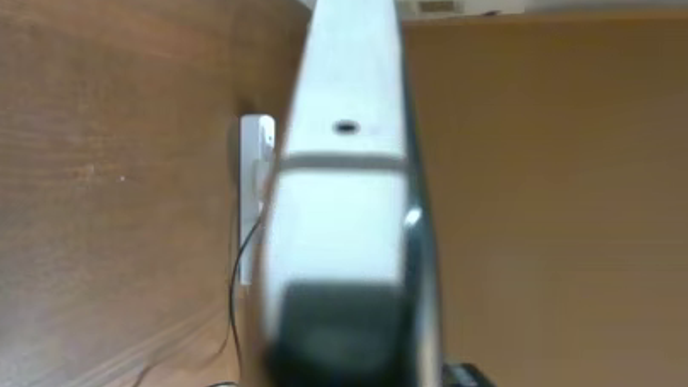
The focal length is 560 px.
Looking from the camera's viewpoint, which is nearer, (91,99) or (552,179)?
(91,99)

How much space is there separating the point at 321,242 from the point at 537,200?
37.41 inches

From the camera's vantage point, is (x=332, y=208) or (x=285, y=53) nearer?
(x=332, y=208)

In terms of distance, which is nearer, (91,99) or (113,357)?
(91,99)

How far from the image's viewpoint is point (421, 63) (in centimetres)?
100.9

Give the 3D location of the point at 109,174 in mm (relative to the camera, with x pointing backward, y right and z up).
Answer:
(-420, -175, 14)

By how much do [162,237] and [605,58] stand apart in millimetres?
797

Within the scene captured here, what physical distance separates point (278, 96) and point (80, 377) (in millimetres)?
482

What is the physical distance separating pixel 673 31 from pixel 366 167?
40.87 inches

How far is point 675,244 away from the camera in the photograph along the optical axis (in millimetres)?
897

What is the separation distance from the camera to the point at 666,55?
2.974ft

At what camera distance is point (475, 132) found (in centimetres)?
97.8

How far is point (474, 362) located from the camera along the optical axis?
998 mm

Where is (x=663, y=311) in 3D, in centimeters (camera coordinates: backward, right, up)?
(-90.6, 53.2, -19.5)

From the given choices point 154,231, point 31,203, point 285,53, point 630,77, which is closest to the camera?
point 31,203

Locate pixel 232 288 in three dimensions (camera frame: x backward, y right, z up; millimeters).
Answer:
(-644, -127, -109)

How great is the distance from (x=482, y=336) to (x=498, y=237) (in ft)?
0.591

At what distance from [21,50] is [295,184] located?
329 millimetres

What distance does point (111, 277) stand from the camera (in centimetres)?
42.7

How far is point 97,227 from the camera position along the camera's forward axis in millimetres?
409

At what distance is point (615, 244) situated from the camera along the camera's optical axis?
92.1 cm

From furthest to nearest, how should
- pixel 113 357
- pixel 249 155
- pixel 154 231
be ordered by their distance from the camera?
pixel 249 155 → pixel 154 231 → pixel 113 357

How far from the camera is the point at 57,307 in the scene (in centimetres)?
37.1
